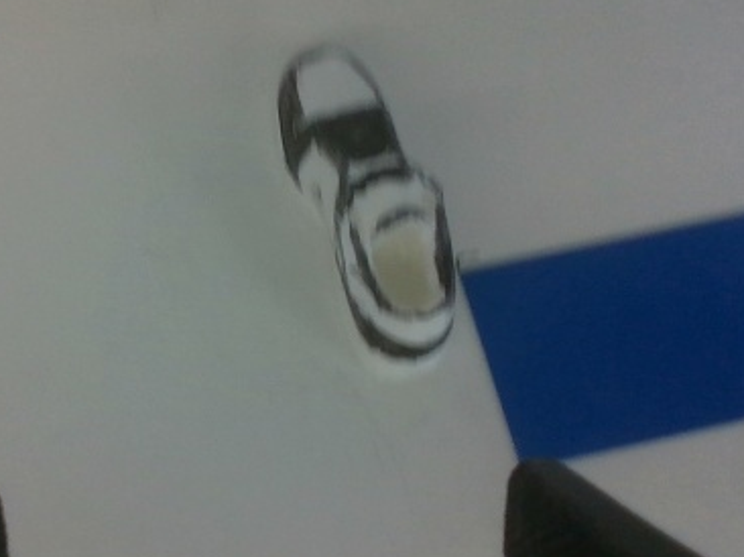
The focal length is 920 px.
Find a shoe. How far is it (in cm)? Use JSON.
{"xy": [377, 198], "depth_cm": 37.2}
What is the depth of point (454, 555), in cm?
39.8
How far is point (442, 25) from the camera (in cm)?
48.2
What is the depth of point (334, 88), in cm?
42.6
